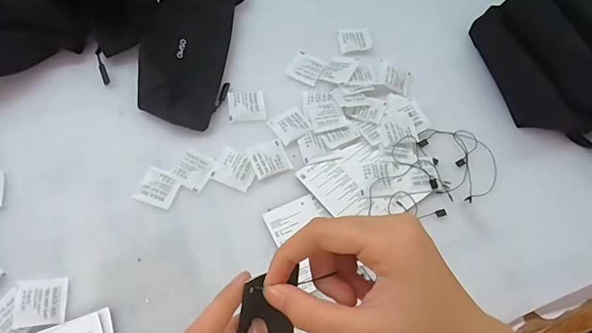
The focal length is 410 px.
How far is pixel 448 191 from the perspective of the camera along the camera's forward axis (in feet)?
1.465

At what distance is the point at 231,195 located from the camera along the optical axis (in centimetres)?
43.0

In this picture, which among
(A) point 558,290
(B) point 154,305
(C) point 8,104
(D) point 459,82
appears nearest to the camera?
(B) point 154,305

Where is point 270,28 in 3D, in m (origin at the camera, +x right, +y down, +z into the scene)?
(-0.033, -0.178, 0.532)

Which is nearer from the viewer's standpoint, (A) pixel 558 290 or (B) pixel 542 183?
(A) pixel 558 290

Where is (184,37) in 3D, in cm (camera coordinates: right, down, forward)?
(-13.4, -15.5, 49.4)

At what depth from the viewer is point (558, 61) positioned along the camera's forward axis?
0.459 metres

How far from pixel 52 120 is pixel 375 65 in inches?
14.86

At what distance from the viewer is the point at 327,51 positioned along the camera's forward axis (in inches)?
20.41

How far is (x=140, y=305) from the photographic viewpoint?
1.234 ft

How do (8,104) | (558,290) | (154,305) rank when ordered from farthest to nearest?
(8,104)
(558,290)
(154,305)

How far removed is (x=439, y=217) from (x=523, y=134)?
0.480 feet

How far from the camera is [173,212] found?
0.416m

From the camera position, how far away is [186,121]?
457 mm

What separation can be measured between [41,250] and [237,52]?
29.9 centimetres

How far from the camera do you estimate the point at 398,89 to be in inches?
19.65

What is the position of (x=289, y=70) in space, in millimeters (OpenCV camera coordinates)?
(-8, -117, 505)

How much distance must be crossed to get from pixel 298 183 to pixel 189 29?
0.233 meters

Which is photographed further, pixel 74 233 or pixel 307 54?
pixel 307 54

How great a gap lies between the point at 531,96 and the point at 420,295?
15.16 inches

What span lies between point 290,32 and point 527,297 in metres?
0.403

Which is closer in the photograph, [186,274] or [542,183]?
[186,274]

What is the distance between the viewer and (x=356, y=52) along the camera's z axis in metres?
0.517
